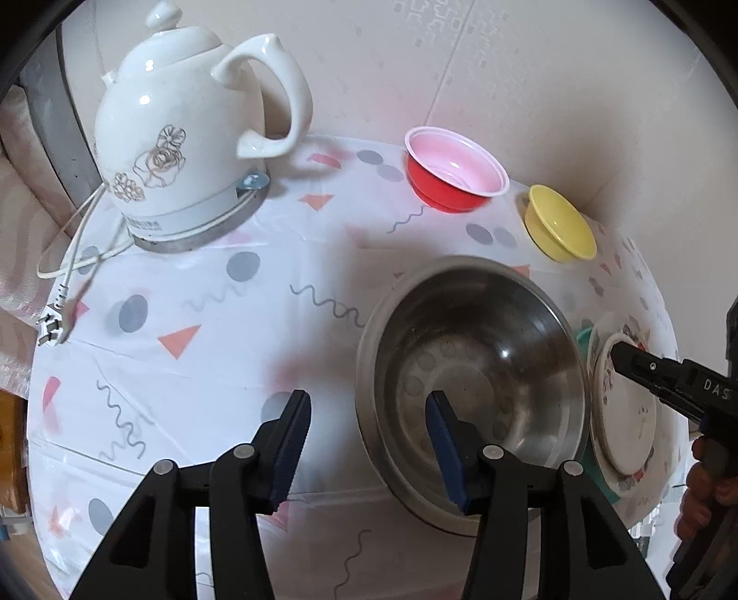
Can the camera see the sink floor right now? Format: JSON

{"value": false}

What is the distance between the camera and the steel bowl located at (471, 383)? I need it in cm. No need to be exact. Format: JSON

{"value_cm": 20}

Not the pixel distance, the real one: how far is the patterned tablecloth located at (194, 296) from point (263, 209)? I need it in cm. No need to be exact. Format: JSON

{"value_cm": 10}

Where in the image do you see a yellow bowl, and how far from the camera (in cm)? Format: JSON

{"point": [561, 222], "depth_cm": 31}

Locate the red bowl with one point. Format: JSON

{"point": [455, 169]}

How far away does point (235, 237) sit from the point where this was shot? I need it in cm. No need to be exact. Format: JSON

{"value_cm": 21}

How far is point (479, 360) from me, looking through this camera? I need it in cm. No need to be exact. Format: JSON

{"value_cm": 21}

